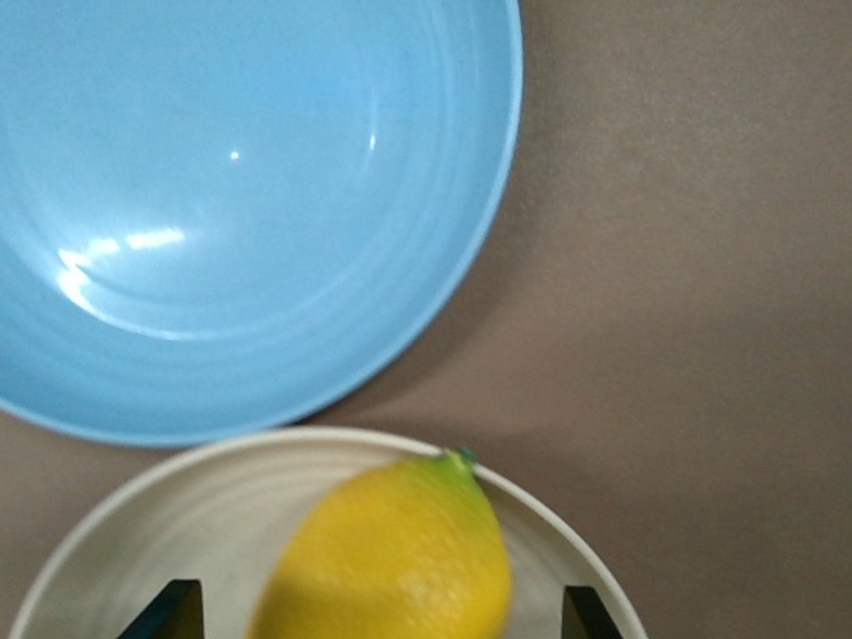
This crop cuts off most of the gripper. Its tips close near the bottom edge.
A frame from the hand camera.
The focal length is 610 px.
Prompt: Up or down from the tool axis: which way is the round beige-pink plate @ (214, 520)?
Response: In the gripper frame, the vertical direction toward the round beige-pink plate @ (214, 520) is up.

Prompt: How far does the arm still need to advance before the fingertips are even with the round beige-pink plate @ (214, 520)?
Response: 16 millimeters in the pointing direction.

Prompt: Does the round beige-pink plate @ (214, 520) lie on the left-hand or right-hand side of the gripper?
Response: Left, as far as I can tell.

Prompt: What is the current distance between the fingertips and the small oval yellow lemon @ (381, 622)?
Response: The small oval yellow lemon @ (381, 622) is 34 millimeters away.

